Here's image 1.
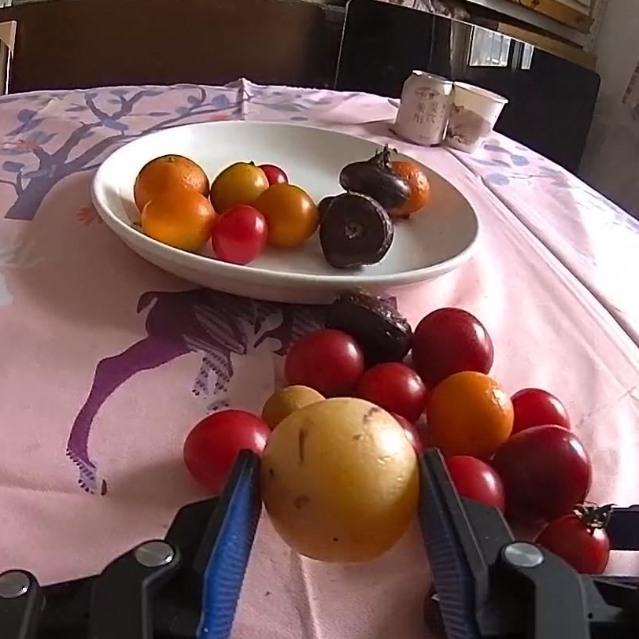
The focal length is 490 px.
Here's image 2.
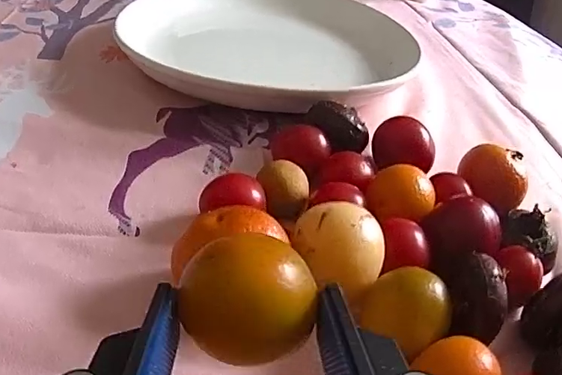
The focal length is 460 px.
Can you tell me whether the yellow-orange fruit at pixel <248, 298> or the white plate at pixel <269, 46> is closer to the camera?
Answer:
The yellow-orange fruit
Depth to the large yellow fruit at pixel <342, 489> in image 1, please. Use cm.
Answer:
10 cm
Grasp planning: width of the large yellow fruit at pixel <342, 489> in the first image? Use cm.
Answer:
4 cm
